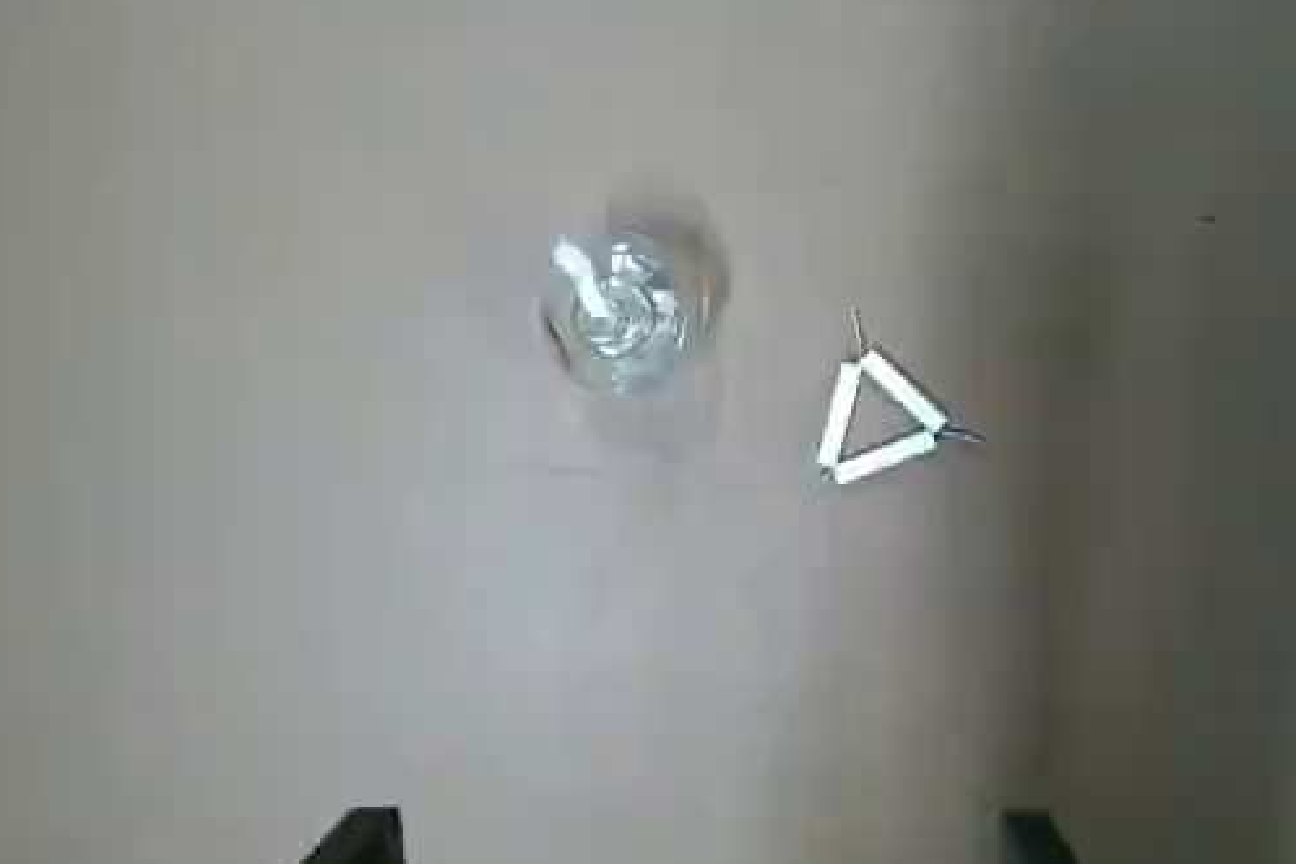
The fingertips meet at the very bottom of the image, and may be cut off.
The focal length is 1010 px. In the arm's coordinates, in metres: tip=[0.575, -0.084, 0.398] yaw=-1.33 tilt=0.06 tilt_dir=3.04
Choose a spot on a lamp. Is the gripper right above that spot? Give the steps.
Lamp: pixel (620, 308)
Spot straight below the gripper: (774, 456)
Offset right in the image ≈ -0.081 m
Offset up in the image ≈ 0.081 m
Image right, in the arm's axes = (cos(yaw), sin(yaw)) = (cos(-1.33), sin(-1.33)) = (0.238, -0.971)
Image up, in the arm's axes = (-sin(yaw), cos(yaw)) = (0.971, 0.238)
Move = offset right × image right + offset up × image up = -0.081 × (0.238, -0.971) + 0.081 × (0.971, 0.238) = (0.059, 0.098) m
Goal = tip + move = (0.575, -0.084) + (0.059, 0.098) = (0.634, 0.014) m
Length of the move = √(0.059² + 0.098²) = 0.114 m
Lined up (within 0.02 m)? 0.114 ≥ 0.02, so no
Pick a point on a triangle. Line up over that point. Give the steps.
Triangle: pixel (875, 420)
Spot straight below the gripper: (774, 456)
Offset right in the image ≈ 0.054 m
Offset up in the image ≈ 0.020 m
Image right, in the arm's axes = (cos(yaw), sin(yaw)) = (cos(-1.33), sin(-1.33)) = (0.238, -0.971)
Image up, in the arm's axes = (-sin(yaw), cos(yaw)) = (0.971, 0.238)
Move = offset right × image right + offset up × image up = 0.054 × (0.238, -0.971) + 0.020 × (0.971, 0.238) = (0.032, -0.048) m
Goal = tip + move = (0.575, -0.084) + (0.032, -0.048) = (0.607, -0.132) m
Length of the move = √(0.032² + (-0.048)²) = 0.058 m
Already lined up (within 0.02 m)? 0.058 ≥ 0.02, so no
